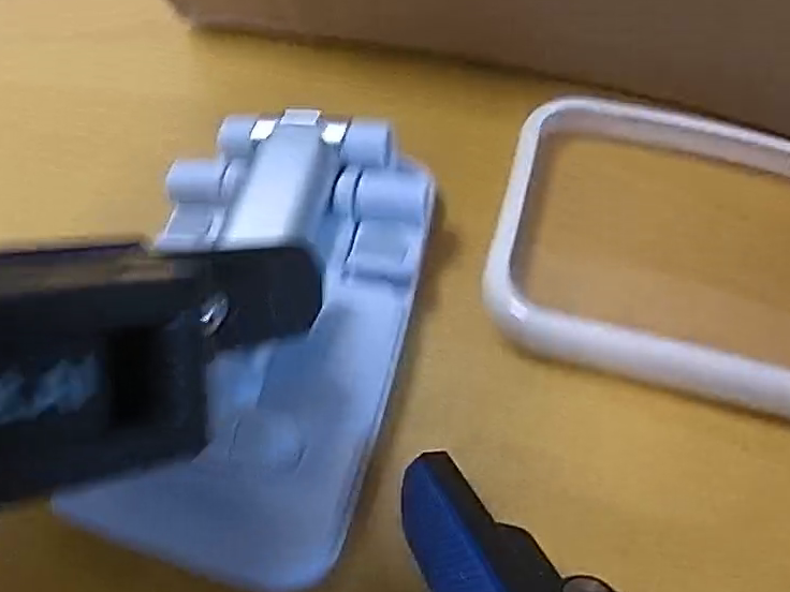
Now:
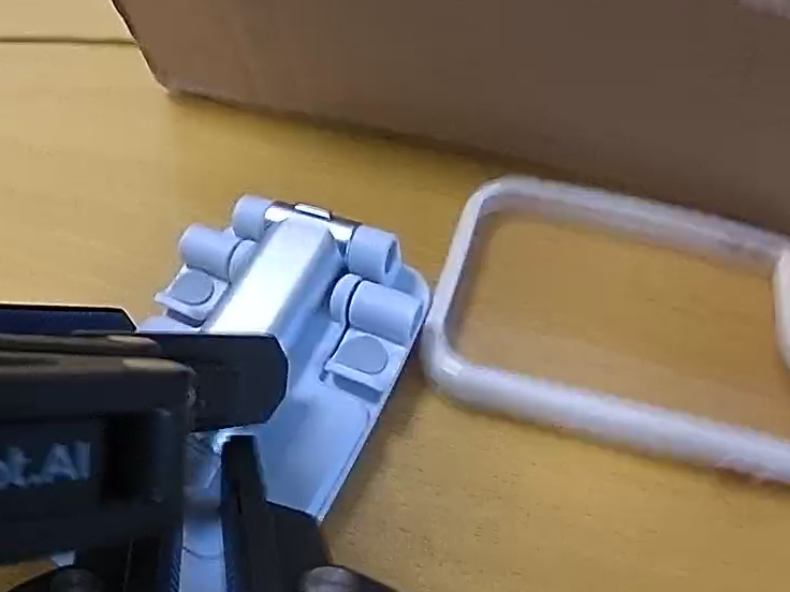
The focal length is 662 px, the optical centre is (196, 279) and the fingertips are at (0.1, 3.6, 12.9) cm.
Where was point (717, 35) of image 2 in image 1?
out of view
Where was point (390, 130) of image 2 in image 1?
[430, 50]
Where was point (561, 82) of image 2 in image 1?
out of view
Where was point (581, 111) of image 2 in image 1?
[645, 17]
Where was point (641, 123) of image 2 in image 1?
[711, 31]
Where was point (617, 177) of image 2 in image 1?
[679, 95]
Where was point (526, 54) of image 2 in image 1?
out of view
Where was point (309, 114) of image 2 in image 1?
[342, 38]
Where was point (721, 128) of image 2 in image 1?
out of view
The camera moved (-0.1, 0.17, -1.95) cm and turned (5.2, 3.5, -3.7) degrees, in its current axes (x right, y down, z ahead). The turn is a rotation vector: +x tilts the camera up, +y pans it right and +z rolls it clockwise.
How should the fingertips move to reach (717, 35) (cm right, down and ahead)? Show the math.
In image 1: out of view, so can't triangulate
Estimated depth: about 11.3 cm
Right of the camera: about 12.4 cm
Down from the camera: about -5.8 cm
Offset = (right, down, depth) - fingertips = (12.4, -5.8, 11.3) - (0.1, 3.6, 12.9) = (12.3, -9.4, -1.6) cm
If I closed now, would that point be between the fingertips? no
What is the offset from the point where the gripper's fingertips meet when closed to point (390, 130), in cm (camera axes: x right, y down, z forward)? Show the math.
In image 1: (430, 50)
Lens distortion: too large to triangulate
Estimated depth: about 21.3 cm
Right of the camera: about 6.6 cm
Down from the camera: about -5.0 cm
Offset = (right, down, depth) - fingertips = (6.6, -5.0, 21.3) - (0.1, 3.6, 12.9) = (6.5, -8.6, 8.4) cm
If I closed now, would that point be between the fingertips? no
